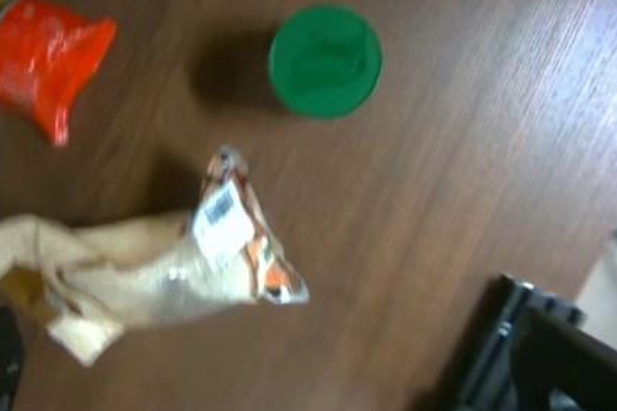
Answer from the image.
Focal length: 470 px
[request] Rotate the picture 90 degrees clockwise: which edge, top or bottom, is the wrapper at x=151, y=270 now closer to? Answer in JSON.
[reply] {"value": "top"}
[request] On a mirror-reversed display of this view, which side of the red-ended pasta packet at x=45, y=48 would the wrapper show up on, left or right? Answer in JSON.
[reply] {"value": "left"}
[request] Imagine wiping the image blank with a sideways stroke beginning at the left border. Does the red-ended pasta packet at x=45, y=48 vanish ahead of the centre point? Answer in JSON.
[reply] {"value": "yes"}
